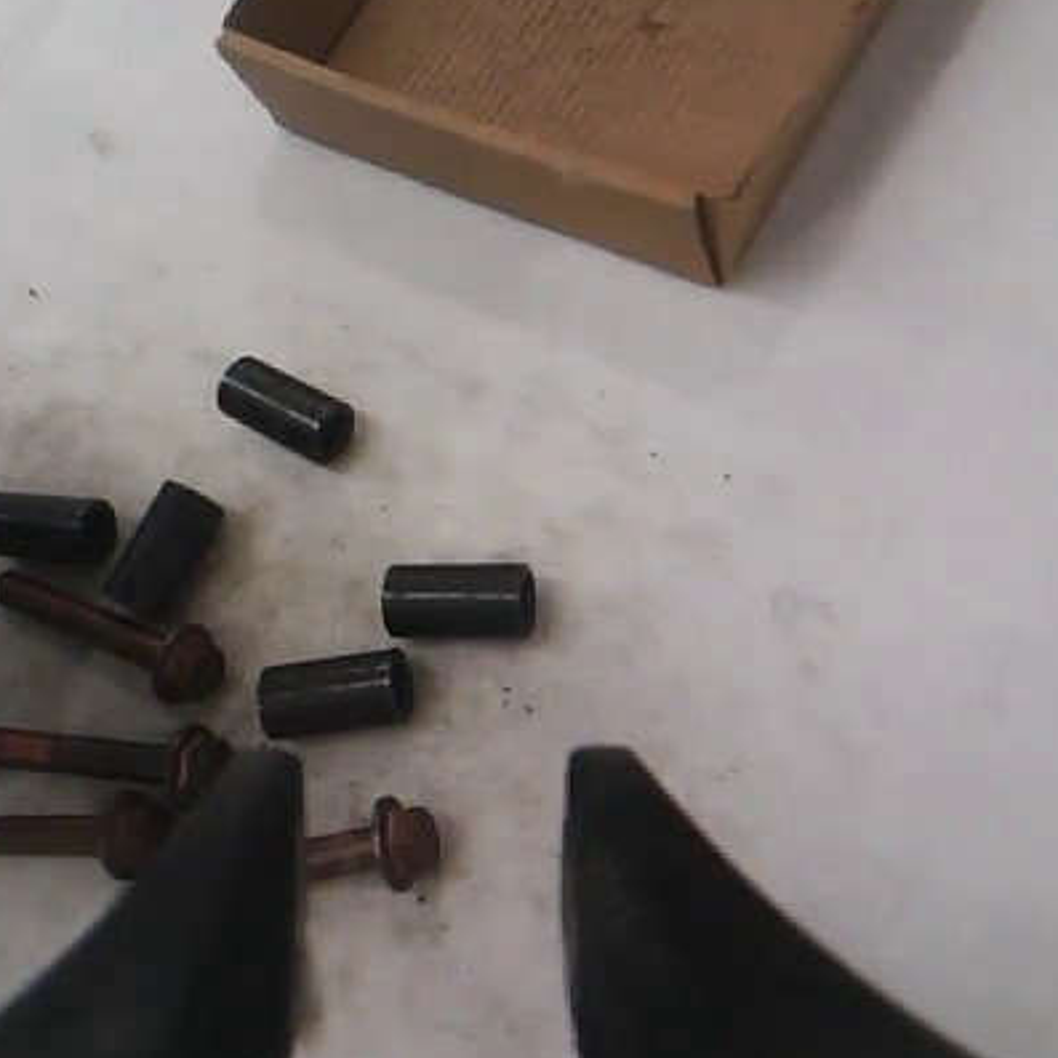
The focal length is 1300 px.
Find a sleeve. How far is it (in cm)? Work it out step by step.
Location: (331, 694)
Edges: (257, 707), (415, 683)
Span in the image = sqrt((415 - 257)^2 + (707 - 683)^2) = 160 px
Physical span ≈ 3.7 cm
Distance = focal length * physical span / span in the image = 1300 * 3.7 / 160 = 30.1 cm
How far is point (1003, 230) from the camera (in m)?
0.310
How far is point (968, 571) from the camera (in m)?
0.282
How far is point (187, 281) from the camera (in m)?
0.379
